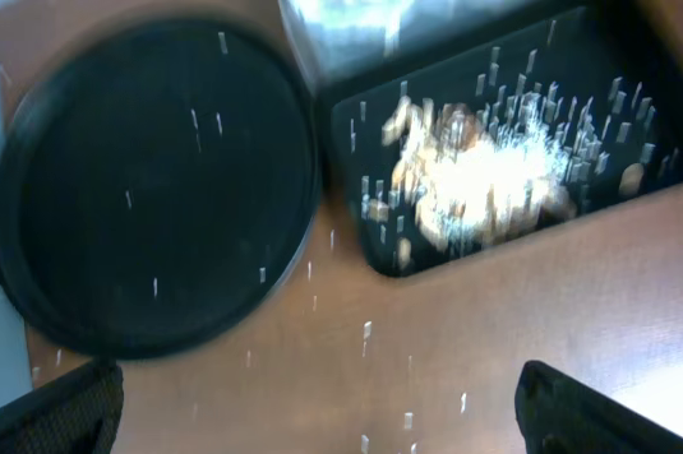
wrist view, fingers at the black tray at (605, 46), up or down?
A. up B. down
=> A
need to line the fingers up with the black tray at (605, 46), which way, left or right?
A. right B. left
=> A
Along the direction of approach, how far does the black tray at (605, 46) lie ahead of the tips?
A. 67.4 cm B. 14.6 cm C. 31.3 cm
=> C
